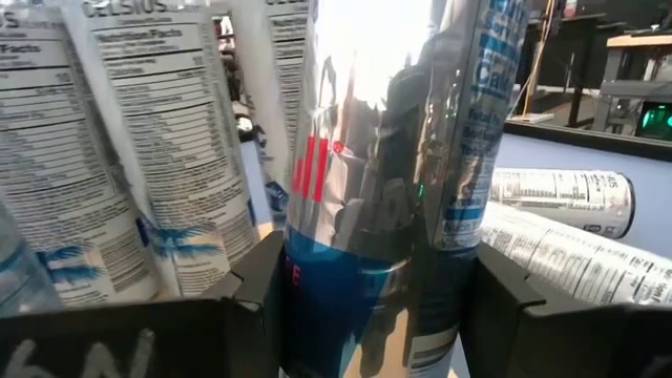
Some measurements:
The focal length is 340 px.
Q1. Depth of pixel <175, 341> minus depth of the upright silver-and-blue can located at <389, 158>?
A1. -28 mm

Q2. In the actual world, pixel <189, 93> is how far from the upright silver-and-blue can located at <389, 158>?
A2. 127 mm

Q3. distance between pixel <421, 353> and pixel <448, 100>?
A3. 57 mm

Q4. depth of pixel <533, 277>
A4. 74 mm

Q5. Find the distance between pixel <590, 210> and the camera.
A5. 256 mm

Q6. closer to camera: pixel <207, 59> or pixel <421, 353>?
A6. Pixel <421, 353>

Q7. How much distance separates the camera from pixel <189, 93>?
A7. 159 mm

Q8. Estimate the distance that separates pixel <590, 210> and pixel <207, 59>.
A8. 283 mm

